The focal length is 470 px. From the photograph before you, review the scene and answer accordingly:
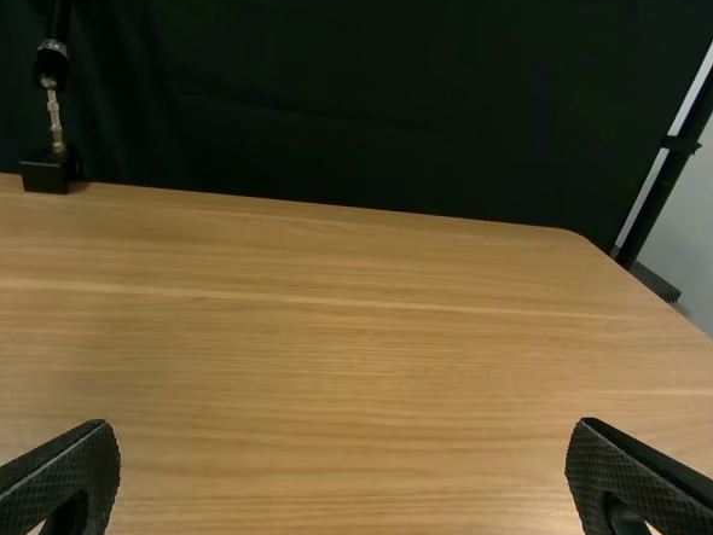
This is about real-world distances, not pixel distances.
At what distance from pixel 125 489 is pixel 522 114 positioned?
0.67 m

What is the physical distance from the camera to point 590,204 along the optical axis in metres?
0.77

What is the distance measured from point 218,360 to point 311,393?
0.236 feet

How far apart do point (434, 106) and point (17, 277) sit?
1.773 ft

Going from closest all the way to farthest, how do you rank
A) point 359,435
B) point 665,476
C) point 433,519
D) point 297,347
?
point 665,476 < point 433,519 < point 359,435 < point 297,347

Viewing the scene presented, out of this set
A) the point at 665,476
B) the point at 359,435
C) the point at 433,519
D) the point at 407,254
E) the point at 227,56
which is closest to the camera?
the point at 665,476

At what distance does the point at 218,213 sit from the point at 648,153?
0.65m

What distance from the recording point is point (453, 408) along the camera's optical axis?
1.088ft

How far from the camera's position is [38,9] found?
547mm

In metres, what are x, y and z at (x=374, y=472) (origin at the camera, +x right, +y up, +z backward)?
(0.010, -0.121, -0.273)

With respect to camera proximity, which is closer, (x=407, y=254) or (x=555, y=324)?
(x=555, y=324)

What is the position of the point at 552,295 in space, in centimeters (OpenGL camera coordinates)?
(20.9, -3.0, -50.7)

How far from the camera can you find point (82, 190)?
21.14 inches

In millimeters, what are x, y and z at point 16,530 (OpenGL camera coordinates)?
(-50, -39, -65)

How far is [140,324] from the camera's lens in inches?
13.88

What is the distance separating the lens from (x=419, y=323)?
1.375 feet

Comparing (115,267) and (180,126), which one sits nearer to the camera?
(115,267)

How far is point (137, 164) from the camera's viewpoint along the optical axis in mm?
658

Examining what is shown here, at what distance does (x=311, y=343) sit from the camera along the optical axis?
1.205ft

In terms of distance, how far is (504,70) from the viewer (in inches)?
25.74

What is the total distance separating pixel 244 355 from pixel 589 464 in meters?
0.29

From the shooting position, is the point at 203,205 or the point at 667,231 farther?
the point at 667,231

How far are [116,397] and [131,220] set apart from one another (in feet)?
0.85
